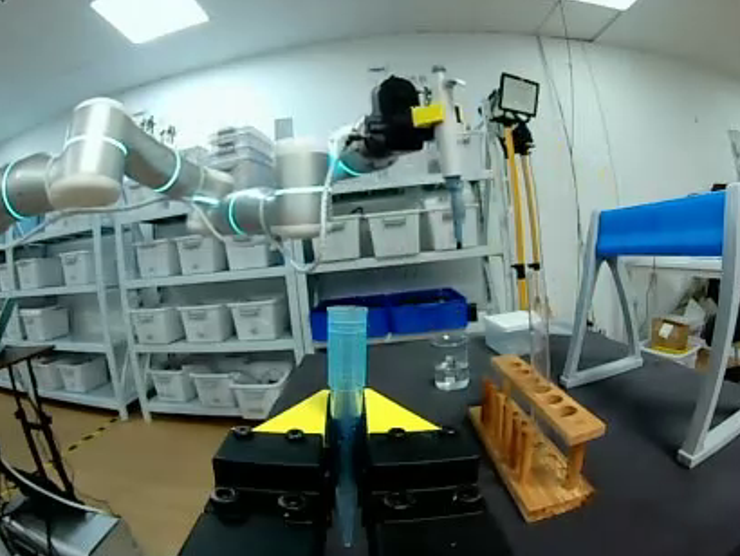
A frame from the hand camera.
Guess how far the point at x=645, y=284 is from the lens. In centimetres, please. 252.2 cm
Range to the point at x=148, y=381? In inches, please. 92.8 in
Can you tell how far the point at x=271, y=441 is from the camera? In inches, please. 3.4 in
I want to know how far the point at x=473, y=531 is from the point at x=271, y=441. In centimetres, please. 5.2 cm
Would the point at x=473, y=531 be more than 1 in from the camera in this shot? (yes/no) yes
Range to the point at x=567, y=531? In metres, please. 0.234 m
